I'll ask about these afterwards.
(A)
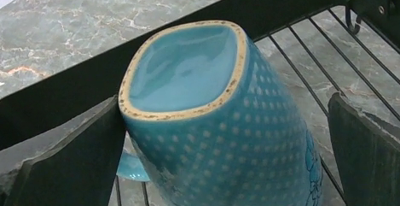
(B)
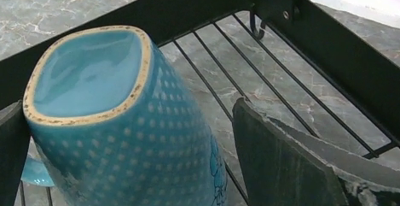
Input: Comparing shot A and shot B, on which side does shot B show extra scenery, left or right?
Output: right
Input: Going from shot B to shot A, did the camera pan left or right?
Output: left
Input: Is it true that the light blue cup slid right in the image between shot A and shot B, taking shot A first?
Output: no
